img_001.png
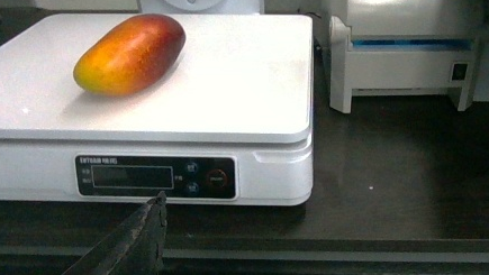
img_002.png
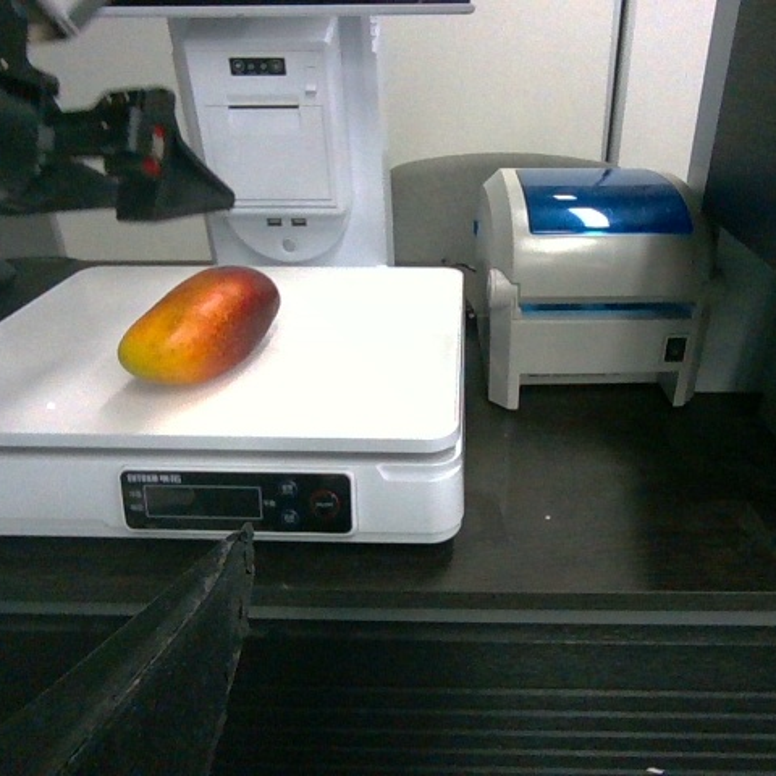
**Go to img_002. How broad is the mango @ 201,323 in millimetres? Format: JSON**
{"answer_mm": 61}

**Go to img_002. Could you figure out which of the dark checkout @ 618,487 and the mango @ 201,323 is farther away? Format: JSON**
{"answer": "dark checkout"}

